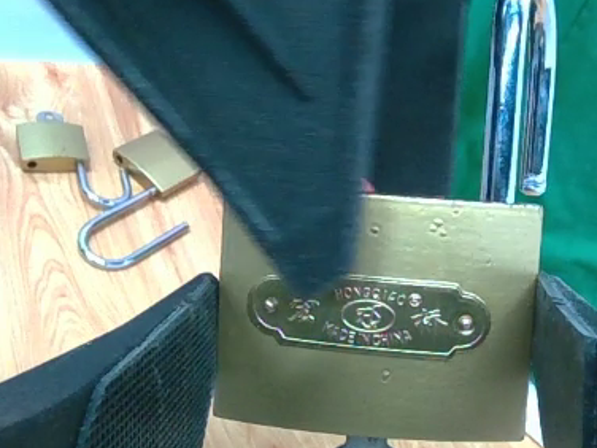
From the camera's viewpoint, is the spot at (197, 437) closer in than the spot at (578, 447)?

No

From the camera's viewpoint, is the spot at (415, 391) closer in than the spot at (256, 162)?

No

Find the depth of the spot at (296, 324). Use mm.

~140mm

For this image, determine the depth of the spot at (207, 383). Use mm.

~133mm

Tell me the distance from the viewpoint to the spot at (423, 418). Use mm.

~139mm

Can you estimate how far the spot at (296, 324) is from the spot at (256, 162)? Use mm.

~40mm

